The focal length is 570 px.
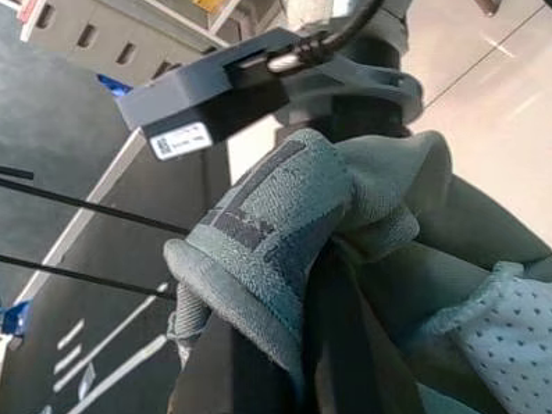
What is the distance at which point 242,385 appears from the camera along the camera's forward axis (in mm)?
63

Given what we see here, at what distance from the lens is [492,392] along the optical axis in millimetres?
100

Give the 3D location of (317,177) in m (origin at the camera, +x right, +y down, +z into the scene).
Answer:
(0.006, -0.005, 0.084)

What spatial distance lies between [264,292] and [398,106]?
188 millimetres

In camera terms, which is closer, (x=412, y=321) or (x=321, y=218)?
(x=321, y=218)

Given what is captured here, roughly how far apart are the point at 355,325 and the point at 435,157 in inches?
2.17

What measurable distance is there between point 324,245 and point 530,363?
0.043 meters

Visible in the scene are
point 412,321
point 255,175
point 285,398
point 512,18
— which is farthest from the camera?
point 512,18

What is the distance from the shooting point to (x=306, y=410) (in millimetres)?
66

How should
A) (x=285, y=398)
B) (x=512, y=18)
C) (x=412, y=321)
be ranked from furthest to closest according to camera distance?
(x=512, y=18) → (x=412, y=321) → (x=285, y=398)

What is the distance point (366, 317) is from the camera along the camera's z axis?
0.072 m

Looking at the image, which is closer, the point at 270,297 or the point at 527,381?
the point at 270,297

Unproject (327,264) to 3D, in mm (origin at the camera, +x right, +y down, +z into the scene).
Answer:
(7, 8, 79)

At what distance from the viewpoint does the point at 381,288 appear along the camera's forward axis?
0.362 feet

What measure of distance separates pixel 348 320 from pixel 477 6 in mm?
1272

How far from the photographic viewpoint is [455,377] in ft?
0.338

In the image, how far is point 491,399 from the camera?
0.101m

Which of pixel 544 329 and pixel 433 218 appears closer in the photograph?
pixel 544 329

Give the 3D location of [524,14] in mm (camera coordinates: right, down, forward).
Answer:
(481, -374, 1096)

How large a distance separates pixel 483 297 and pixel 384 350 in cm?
3.9

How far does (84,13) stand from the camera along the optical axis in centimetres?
166.1

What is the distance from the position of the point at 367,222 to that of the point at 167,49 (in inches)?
72.00

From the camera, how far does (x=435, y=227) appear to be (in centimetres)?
12.4
